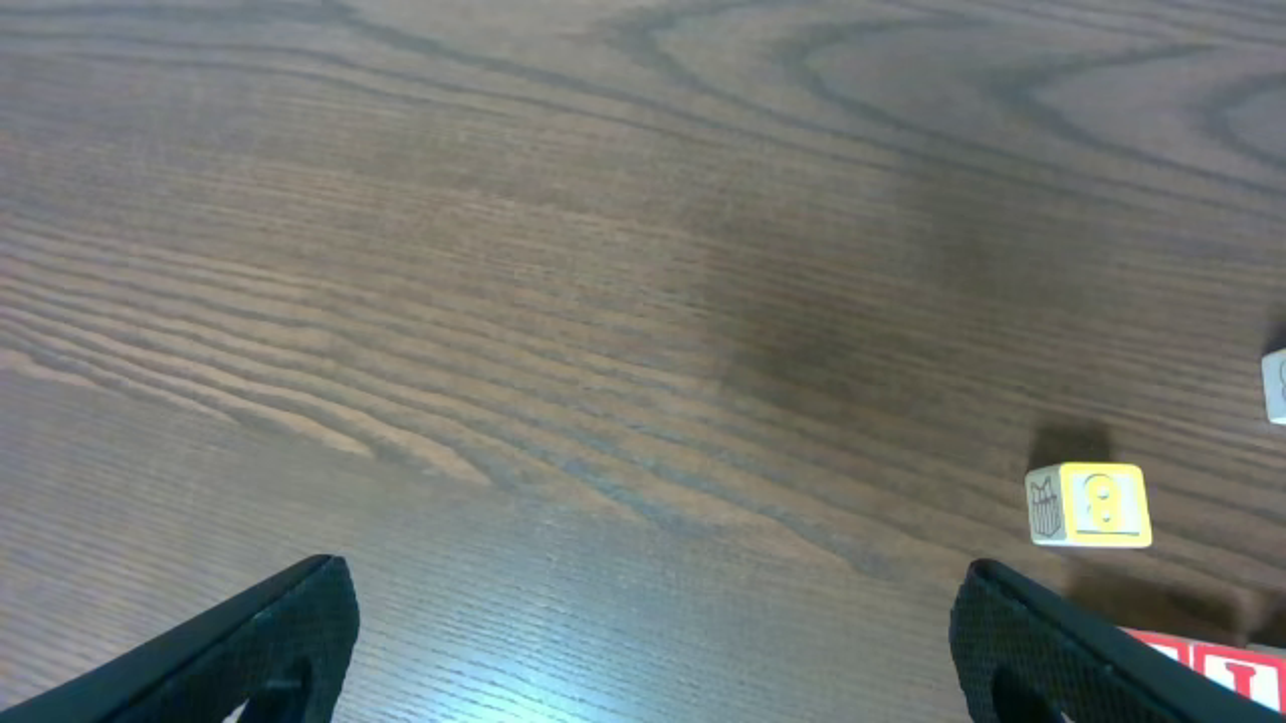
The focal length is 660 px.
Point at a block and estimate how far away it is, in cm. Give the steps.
Pixel: (1088, 499)
Edges: (1088, 464), (1088, 545)
Size in the image = 545 − 464 = 81 px
Physical size ≈ 2.9 cm
Distance = focal length × physical size ÷ size in the image = 660 × 2.9 ÷ 81 = 23.6 cm
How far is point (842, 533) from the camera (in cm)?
27.6
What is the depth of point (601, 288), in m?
0.318
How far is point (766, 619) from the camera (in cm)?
27.0
